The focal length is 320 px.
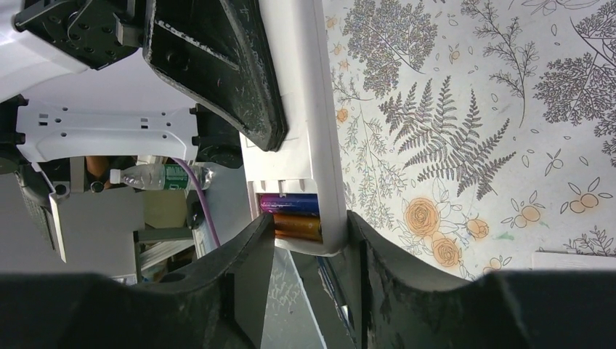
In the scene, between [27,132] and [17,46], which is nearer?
[17,46]

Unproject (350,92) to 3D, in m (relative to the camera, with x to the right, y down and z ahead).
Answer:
(0.051, -0.111, 0.409)

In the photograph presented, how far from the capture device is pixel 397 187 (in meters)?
0.345

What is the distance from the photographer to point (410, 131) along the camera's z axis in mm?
332

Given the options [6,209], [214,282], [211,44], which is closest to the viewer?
[214,282]

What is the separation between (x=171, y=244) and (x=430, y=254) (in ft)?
8.224

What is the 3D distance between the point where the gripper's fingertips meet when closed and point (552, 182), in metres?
0.198

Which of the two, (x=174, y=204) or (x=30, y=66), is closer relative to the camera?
(x=30, y=66)

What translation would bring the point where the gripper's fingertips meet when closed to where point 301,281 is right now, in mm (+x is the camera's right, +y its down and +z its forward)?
(-13, 140, 333)

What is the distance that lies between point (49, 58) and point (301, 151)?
241mm

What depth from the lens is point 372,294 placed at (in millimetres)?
78

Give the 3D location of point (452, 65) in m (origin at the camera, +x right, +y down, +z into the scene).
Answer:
(0.134, -0.107, 0.296)

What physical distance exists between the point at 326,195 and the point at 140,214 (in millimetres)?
2479

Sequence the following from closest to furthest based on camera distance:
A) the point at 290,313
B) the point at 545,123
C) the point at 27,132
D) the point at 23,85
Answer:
the point at 545,123
the point at 23,85
the point at 27,132
the point at 290,313

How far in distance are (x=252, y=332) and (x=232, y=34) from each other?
111 mm

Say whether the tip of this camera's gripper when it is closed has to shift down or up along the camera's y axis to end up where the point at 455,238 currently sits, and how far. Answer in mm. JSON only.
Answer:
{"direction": "down", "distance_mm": 38}

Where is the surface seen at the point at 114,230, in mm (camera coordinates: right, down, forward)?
(-1358, 359, 2153)

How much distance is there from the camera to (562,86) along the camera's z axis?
227 millimetres

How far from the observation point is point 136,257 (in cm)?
218.5

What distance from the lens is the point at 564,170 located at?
8.86 inches

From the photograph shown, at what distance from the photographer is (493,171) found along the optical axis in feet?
0.869

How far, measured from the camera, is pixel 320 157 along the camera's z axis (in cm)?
12.2

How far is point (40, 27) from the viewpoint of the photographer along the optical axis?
213mm

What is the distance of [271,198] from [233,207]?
58.2cm

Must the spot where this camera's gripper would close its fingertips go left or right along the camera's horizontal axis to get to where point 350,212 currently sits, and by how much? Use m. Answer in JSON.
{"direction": "right", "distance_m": 0.018}

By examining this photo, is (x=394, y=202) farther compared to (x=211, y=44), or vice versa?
(x=394, y=202)

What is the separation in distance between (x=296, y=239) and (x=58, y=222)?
2.503ft
